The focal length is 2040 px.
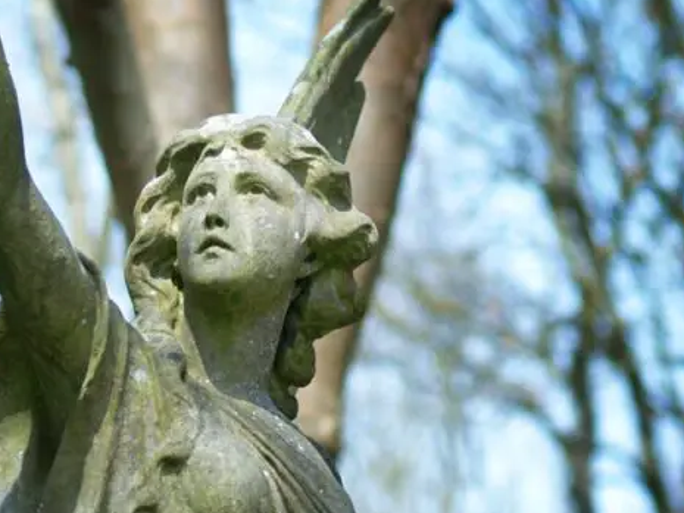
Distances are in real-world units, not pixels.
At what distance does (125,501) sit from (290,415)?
21.5 inches

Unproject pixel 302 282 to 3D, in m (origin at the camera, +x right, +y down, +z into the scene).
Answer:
(-0.07, 0.05, 3.62)

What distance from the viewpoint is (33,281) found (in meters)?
3.03

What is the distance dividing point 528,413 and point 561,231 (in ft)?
3.77

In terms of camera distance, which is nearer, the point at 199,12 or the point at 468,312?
the point at 199,12

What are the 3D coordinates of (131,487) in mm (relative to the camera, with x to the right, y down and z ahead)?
(-329, 361, 3177)

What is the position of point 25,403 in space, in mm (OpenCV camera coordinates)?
(-504, 235, 3228)

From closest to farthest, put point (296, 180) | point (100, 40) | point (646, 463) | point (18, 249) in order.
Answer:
1. point (18, 249)
2. point (296, 180)
3. point (100, 40)
4. point (646, 463)

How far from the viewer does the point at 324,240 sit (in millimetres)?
3570

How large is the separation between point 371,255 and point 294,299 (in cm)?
16

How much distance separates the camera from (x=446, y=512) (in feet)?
66.9

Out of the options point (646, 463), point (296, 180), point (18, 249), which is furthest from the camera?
point (646, 463)

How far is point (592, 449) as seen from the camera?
38.9ft

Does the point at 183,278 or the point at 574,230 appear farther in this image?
the point at 574,230

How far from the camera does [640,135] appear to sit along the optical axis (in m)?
11.9

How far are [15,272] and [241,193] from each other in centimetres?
57

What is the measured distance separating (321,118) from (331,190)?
59cm

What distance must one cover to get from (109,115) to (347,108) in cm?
233

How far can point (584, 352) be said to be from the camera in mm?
12210

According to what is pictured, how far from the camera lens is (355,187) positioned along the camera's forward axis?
6884 mm

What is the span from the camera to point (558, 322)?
39.7 ft

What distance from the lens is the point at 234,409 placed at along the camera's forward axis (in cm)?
335

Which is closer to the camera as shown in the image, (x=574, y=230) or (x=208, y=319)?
(x=208, y=319)
